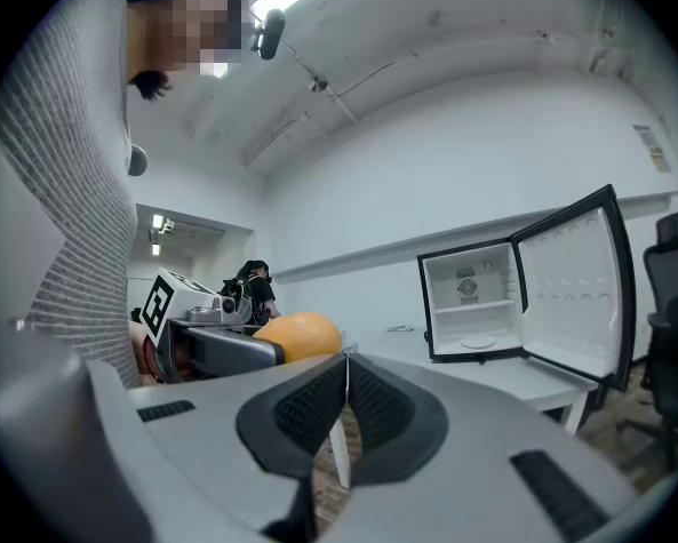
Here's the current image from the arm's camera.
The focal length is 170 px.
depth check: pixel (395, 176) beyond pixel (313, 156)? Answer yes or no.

No

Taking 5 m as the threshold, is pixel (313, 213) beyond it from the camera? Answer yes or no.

No

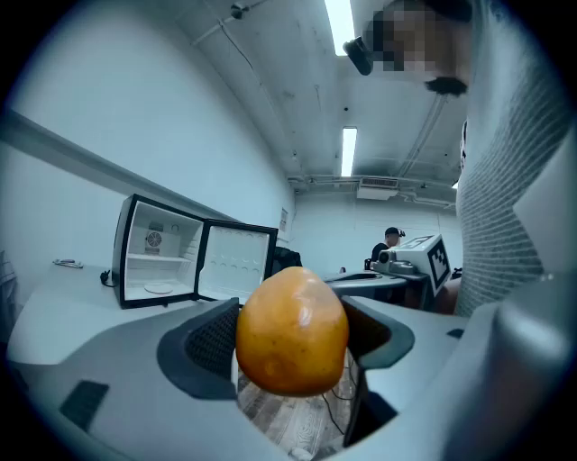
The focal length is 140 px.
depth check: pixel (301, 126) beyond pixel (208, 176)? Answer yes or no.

Yes

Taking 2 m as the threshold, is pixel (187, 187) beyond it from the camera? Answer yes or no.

No

